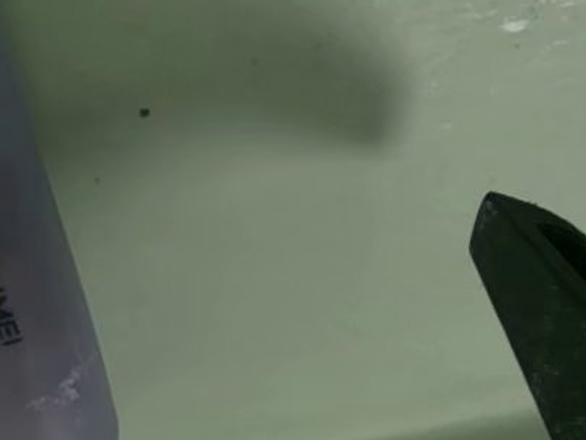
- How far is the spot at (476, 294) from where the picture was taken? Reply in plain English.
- 16.9 centimeters, roughly.
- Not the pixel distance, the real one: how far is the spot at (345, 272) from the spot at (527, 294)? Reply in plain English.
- Roughly 4.4 centimeters.
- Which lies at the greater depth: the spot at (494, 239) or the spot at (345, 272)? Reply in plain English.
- The spot at (345, 272).
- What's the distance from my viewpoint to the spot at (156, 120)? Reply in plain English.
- Maybe 13.7 centimeters.
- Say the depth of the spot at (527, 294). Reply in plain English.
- The depth is 12.1 centimeters.
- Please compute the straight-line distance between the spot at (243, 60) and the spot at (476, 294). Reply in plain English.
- approx 6.1 centimeters
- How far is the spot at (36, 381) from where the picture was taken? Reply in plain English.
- Approximately 13.2 centimeters.
